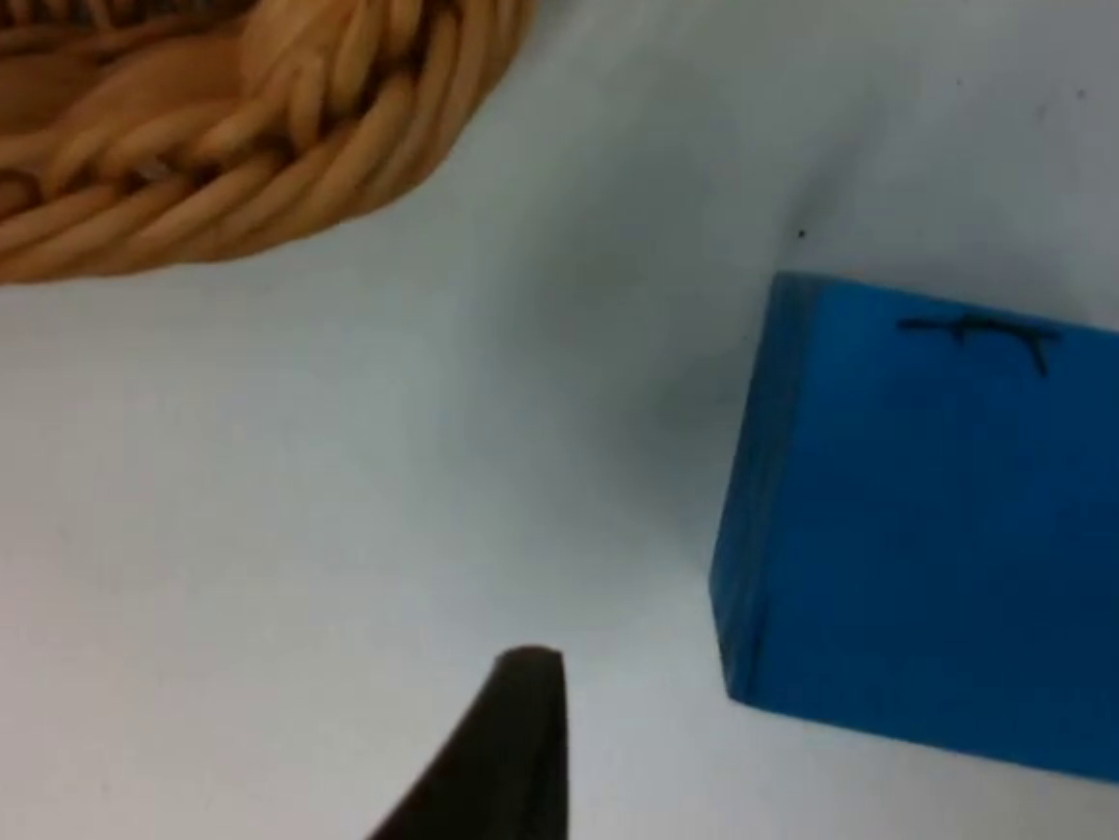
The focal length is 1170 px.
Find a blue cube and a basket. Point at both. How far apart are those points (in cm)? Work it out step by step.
Blue cube: at (979, 522), depth ≈ 12.9 cm
Basket: at (255, 136), depth ≈ 11.1 cm
Difference across the image ≈ 8.2 cm
Depth difference = 12.9 - 11.1 = 1.8 cm
Straight-line distance = sqrt(difference across the image^2 + depth difference^2) = sqrt(8.2^2 + 1.8^2) = 8.4 cm
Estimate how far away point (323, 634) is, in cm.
18.2
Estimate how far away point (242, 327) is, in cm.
17.7
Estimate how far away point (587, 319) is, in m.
0.18
